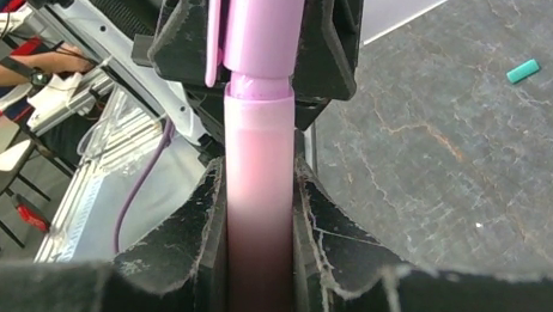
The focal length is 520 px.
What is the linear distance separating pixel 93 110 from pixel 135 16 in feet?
4.190

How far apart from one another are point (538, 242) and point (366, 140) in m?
0.241

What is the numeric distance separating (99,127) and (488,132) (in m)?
0.926

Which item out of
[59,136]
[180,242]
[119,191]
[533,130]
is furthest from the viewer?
[59,136]

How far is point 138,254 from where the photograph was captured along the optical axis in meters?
0.082

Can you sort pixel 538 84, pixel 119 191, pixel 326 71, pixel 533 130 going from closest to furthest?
pixel 326 71
pixel 533 130
pixel 538 84
pixel 119 191

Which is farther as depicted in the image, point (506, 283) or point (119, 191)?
point (119, 191)

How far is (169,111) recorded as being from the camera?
1.710ft

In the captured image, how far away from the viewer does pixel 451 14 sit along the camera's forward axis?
0.680m

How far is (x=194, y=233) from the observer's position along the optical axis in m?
0.091

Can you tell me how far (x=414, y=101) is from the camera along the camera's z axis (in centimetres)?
61.5

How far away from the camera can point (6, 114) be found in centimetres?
160.2

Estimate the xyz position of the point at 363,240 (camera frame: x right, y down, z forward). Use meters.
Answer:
(0.015, 0.014, 0.089)

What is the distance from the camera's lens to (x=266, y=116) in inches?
3.93

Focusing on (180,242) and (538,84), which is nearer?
(180,242)

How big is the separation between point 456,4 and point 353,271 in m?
0.694

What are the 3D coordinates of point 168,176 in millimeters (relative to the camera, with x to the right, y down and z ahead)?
(-179, 32, 858)

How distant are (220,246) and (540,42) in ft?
1.855

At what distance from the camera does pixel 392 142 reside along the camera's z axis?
0.593m

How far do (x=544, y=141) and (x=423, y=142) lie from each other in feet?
0.407

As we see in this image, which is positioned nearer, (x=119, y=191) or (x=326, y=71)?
(x=326, y=71)

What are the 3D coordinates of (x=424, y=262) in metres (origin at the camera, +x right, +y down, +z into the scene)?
(0.131, 0.093, 0.470)

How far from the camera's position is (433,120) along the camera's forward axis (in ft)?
1.887
